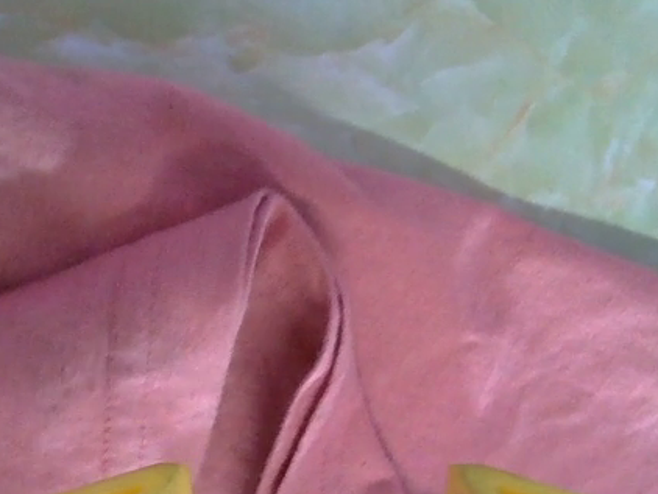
[request] Which horizontal and vertical shift centers the end effector on the pink cloth located at (86, 276)? Reply in plain English.
[reply] To line the gripper up with the pink cloth located at (86, 276), it should move 4.5 cm to the left and 1.3 cm up.
[request] In gripper-forward terms, how far away is the pink cloth located at (86, 276) from the tips? Reply in plain English.
[reply] Moving straight along its axis, the tool tip reaches the level of the pink cloth located at (86, 276) after 3.2 cm.
